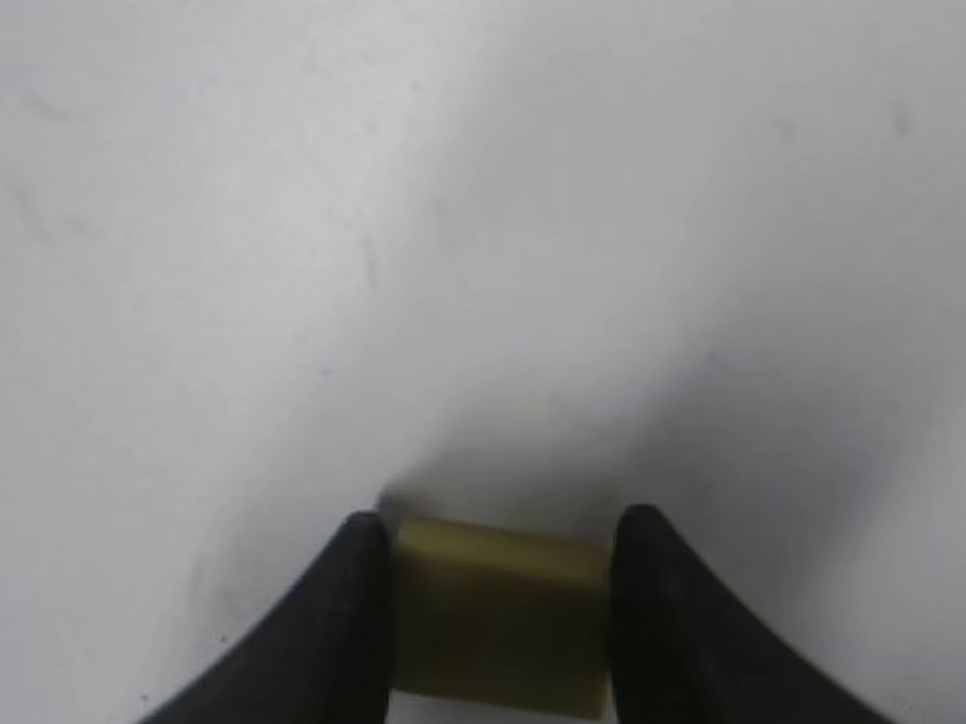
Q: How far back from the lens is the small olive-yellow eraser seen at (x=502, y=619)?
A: ~0.106 meters
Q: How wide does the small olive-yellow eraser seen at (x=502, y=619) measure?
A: ~0.026 meters
